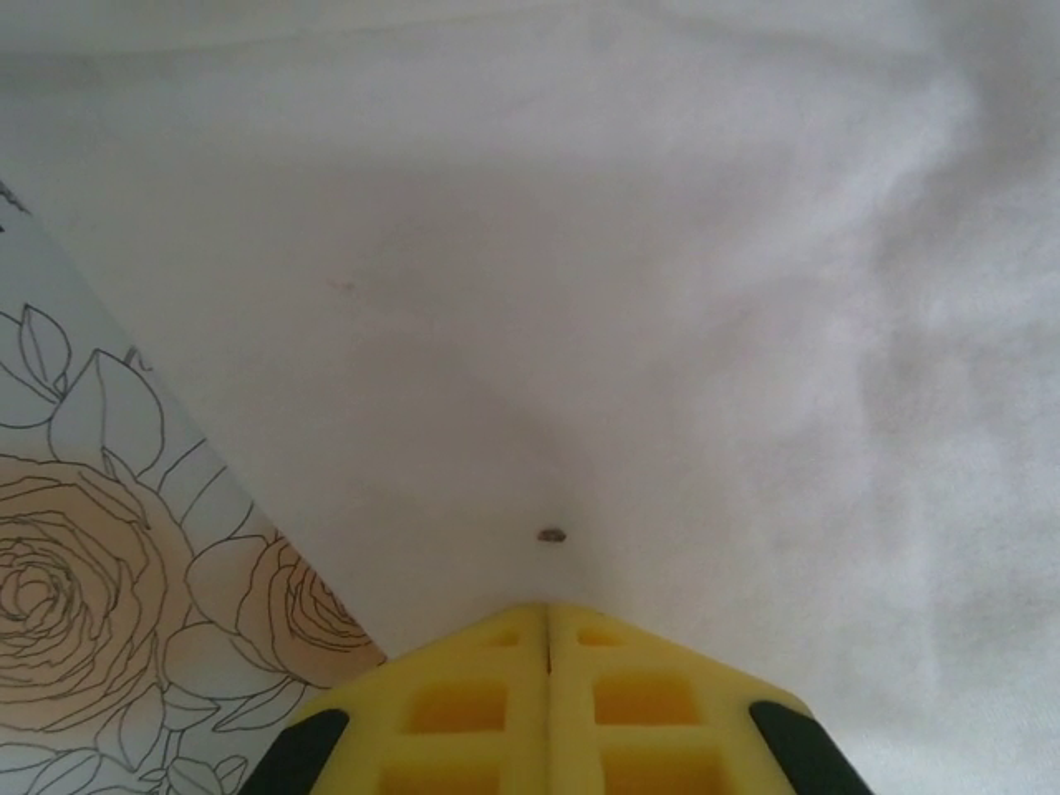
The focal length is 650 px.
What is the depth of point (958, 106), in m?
0.100
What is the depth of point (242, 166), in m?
0.090
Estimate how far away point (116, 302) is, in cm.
8.9
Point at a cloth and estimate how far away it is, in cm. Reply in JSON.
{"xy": [683, 285], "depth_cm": 9.6}
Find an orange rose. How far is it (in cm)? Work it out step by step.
Pixel: (93, 550)
Endpoints: (95, 471), (95, 732)
Span in pixels = 732 − 471 = 261 px
True span ≈ 3.7 cm
Distance = focal length × true span ÷ span in pixels = 650 × 3.7 ÷ 261 = 9.2 cm
